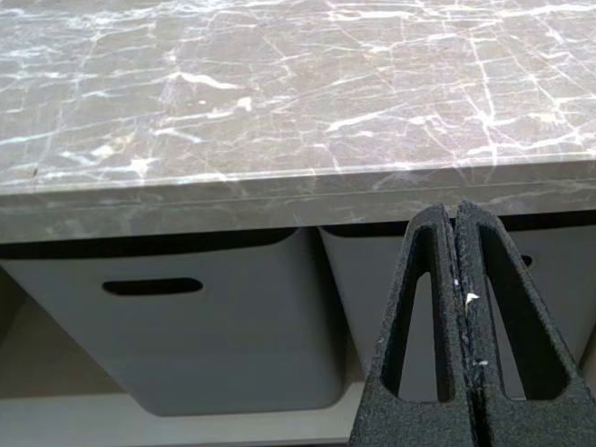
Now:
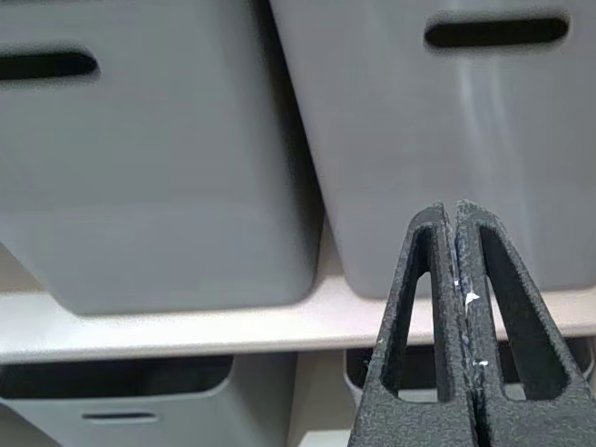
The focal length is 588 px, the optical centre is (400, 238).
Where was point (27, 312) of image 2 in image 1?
[118, 416]
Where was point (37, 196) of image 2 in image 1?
[142, 349]
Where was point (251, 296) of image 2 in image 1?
[293, 402]
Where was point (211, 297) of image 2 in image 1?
[262, 404]
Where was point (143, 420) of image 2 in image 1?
out of view
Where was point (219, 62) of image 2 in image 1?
[285, 281]
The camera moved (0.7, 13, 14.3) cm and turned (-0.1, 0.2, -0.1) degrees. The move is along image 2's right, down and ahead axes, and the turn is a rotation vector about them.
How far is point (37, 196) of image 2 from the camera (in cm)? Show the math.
In image 1: (142, 349)
Lens distortion: small
With the camera's turn undone = (142, 349) rotated by (0.1, -0.2, 0.1) degrees = (139, 348)
Shift in y = 348 - 196 = 152 px
Pixels from centre = 348 - 238 = 110 px
Depth = (focal length × move down - pixels from centre × move ahead) / shift = (588 × 13 - 110 × 14.3) / 152 = (7644 - 1573) / 152 = 6071 / 152 = 39.9 cm
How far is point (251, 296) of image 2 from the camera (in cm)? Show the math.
In image 1: (293, 402)
Lens distortion: small
With the camera's turn undone = (293, 402) rotated by (0.1, -0.2, 0.1) degrees = (291, 401)
Shift in y = 401 - 296 = 105 px
Pixels from centre = 401 - 238 = 163 px
Depth = (focal length × move down - pixels from centre × move ahead) / shift = (588 × 13 - 163 × 14.3) / 105 = (7644 - 2330.9) / 105 = 5313.1 / 105 = 50.6 cm
